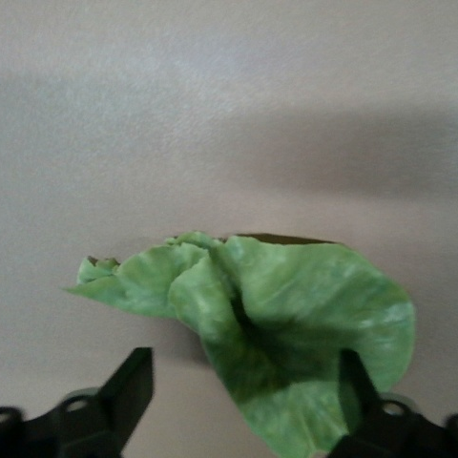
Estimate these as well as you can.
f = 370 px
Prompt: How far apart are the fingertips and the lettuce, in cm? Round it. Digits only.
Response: 4

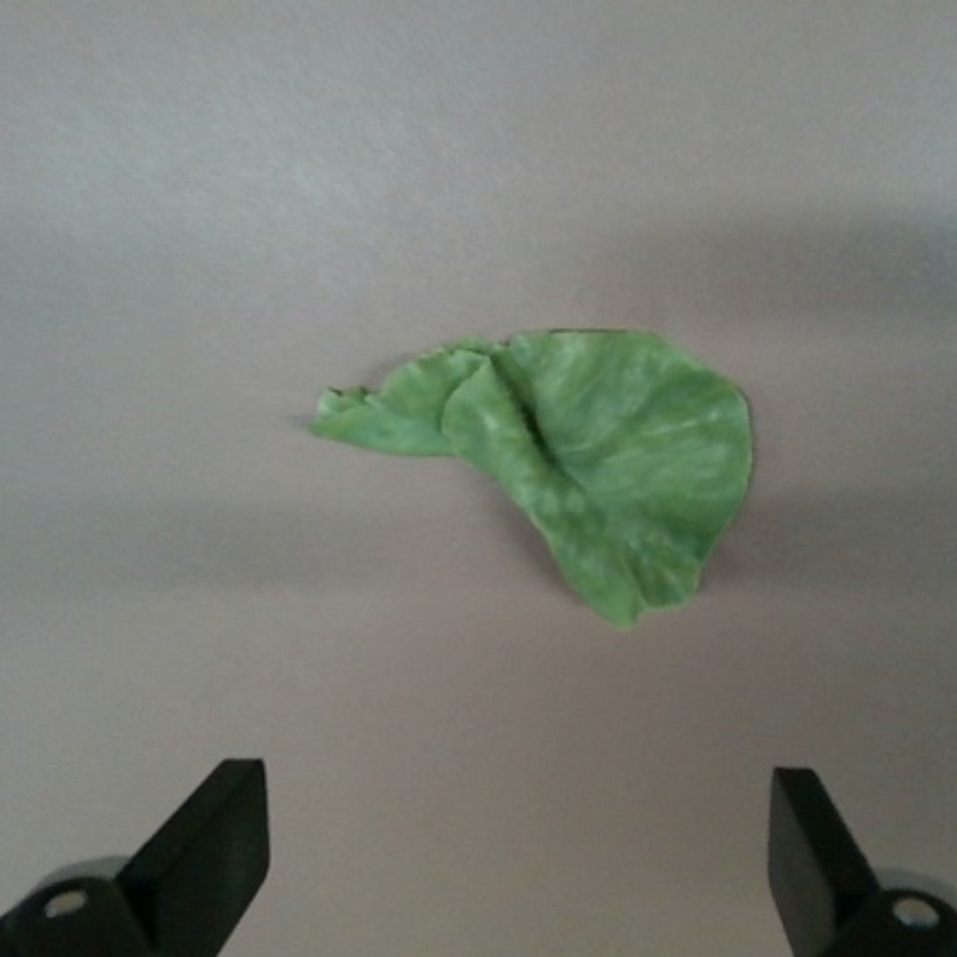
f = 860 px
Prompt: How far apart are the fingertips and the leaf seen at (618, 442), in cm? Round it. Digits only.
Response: 15

